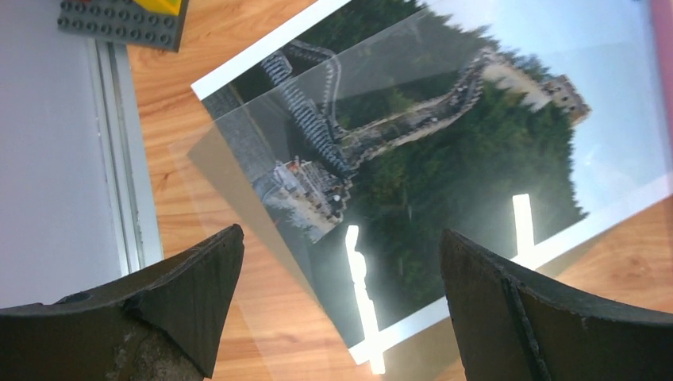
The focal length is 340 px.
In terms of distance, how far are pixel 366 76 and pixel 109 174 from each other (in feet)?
0.984

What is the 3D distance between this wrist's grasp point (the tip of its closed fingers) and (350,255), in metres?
0.162

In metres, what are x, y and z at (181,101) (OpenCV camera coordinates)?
(-0.157, -0.090, 0.331)

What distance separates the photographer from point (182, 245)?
332 mm

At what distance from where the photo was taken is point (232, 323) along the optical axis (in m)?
0.326

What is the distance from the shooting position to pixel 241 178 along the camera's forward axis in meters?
0.323

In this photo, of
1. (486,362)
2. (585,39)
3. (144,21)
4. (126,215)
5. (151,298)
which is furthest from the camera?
(126,215)

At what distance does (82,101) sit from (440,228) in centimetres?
39.7

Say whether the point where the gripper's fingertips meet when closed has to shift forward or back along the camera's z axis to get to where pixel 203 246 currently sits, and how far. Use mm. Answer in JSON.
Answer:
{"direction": "back", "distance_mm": 35}

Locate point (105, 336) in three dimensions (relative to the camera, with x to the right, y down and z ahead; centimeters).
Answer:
(-4.3, 2.6, 6.2)

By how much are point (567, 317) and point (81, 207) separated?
16.95 inches

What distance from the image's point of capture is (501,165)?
0.289 m

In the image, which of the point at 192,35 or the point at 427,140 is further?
the point at 192,35

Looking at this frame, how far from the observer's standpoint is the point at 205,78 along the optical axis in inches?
12.63

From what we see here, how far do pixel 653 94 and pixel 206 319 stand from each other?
0.357m

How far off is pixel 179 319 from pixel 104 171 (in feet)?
1.210

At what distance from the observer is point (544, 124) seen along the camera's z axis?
284 mm

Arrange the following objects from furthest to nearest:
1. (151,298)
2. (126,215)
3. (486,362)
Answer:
(126,215), (486,362), (151,298)

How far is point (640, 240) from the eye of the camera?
277 mm

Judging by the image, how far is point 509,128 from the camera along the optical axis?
28.8cm

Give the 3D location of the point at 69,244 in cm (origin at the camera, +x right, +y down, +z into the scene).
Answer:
(-27.3, 5.0, 33.9)

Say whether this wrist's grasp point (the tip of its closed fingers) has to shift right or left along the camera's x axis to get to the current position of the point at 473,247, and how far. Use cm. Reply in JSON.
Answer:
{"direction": "right", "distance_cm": 4.6}

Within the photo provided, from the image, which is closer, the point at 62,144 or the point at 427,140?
the point at 427,140

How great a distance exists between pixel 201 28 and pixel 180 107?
0.256ft

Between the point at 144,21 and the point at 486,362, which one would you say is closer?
the point at 486,362

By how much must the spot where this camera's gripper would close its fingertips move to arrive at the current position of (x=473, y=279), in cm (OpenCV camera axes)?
(4.4, 1.0, -3.9)

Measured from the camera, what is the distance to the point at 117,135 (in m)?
0.362
